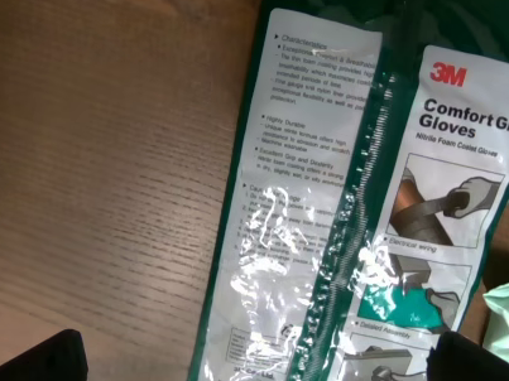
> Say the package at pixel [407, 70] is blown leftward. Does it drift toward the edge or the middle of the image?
the middle
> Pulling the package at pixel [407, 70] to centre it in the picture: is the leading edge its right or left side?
left
